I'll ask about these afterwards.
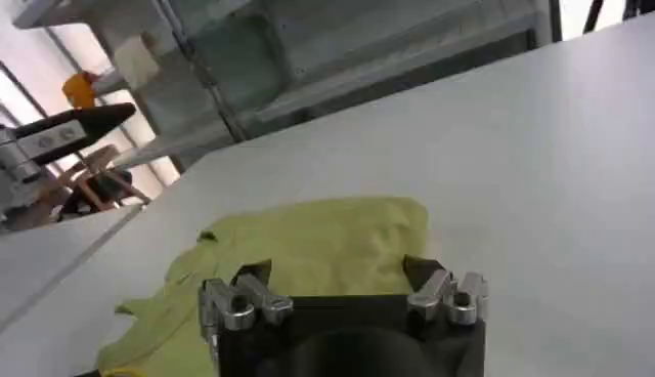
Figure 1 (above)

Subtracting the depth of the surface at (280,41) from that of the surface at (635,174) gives -1.212 m.
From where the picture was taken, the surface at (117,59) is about 1.314 m away.
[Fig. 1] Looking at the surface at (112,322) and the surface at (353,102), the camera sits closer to the surface at (112,322).
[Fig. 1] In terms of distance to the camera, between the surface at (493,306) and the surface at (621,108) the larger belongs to the surface at (621,108).
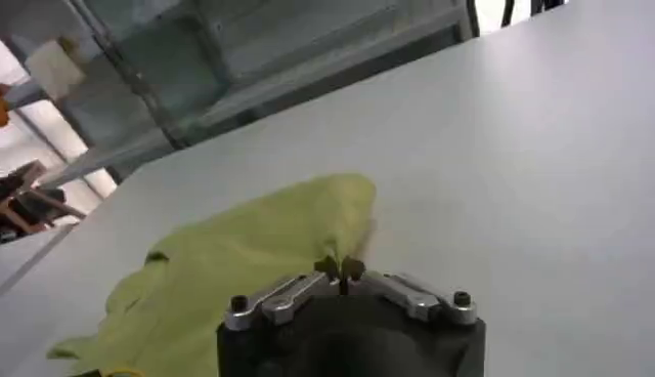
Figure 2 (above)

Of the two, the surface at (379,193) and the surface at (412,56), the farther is the surface at (412,56).
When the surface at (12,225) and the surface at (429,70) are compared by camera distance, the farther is the surface at (12,225).
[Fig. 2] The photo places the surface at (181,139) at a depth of 1.154 m.
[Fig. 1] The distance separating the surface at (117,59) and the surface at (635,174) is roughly 1.594 m.
